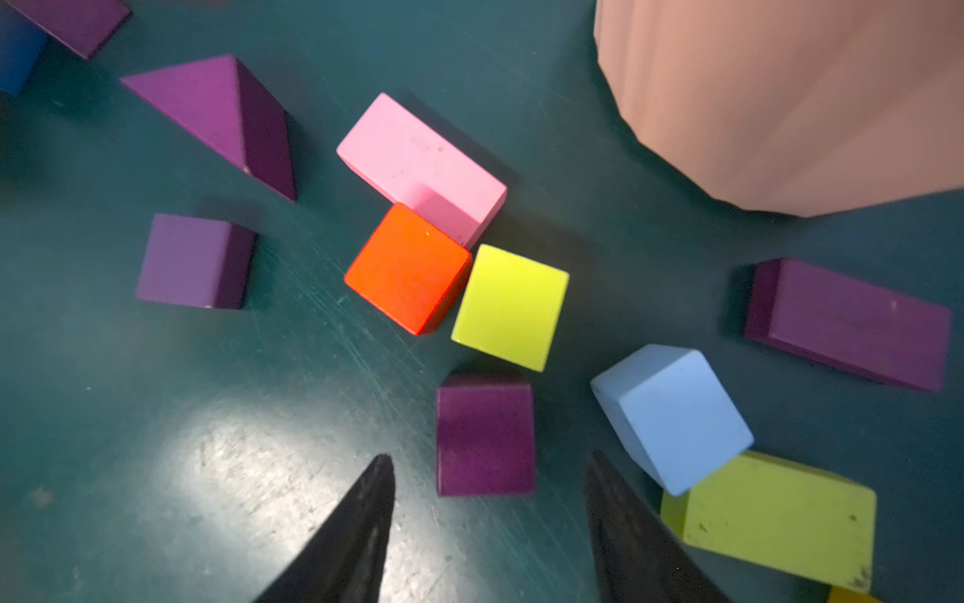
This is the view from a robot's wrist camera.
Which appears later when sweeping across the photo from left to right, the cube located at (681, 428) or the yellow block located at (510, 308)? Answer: The cube.
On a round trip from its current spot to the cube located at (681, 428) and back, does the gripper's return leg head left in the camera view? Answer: Yes.
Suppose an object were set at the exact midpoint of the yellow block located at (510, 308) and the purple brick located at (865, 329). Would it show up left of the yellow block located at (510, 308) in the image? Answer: No.
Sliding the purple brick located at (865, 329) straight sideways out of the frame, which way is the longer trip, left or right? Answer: Left.
